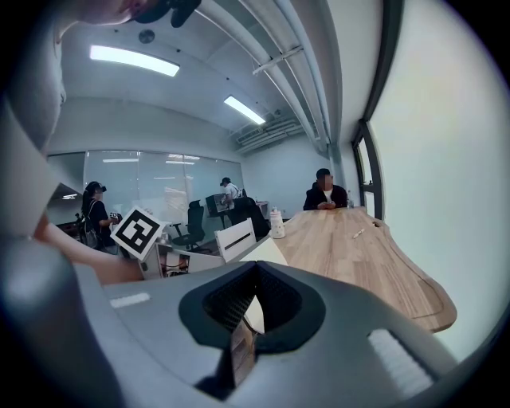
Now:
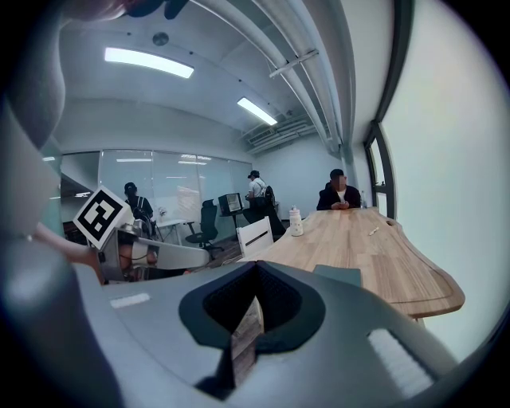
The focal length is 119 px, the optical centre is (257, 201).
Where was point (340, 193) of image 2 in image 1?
[327, 192]
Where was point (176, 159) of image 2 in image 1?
[163, 159]
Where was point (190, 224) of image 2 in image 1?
[176, 226]
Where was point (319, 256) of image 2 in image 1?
[298, 262]
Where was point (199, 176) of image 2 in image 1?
[186, 176]
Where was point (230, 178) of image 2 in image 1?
[218, 178]
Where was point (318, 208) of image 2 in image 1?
[304, 208]
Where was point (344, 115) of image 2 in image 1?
[332, 114]
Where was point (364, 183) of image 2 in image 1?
[352, 182]
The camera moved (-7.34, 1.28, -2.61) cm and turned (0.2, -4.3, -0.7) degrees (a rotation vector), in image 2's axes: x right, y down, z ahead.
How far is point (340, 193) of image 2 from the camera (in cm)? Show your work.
Match in image 1: (327, 192)
Lens distortion: too large to triangulate
Estimated depth: about 135.6 cm
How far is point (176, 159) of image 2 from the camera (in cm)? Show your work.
Match in image 1: (163, 159)
Lens distortion: too large to triangulate
Estimated depth: about 241.6 cm
